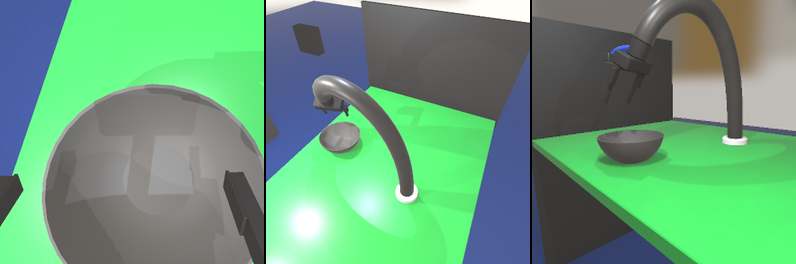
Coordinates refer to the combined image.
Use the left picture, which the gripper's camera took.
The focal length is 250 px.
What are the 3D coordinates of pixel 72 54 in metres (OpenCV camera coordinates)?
(-0.067, -0.089, 0.289)

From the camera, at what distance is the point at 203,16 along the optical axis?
26.4 cm

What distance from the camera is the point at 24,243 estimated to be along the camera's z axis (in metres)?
0.31

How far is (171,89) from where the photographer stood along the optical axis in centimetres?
20.2

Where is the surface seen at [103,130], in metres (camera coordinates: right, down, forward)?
(-0.027, -0.002, 0.253)

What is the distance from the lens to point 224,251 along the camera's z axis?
0.23 m

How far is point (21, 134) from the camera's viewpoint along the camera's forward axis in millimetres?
1019

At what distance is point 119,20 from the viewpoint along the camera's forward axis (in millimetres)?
279

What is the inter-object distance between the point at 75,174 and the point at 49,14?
0.92 metres

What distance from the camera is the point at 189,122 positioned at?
0.25m

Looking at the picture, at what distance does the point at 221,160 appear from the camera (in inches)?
9.59

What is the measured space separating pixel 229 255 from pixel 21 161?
245 mm
